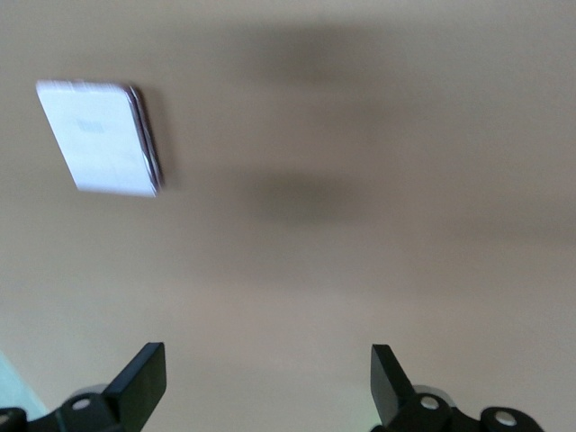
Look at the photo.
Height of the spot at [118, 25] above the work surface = 0 inches
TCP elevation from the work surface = 6 inches
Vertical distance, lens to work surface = 10 inches
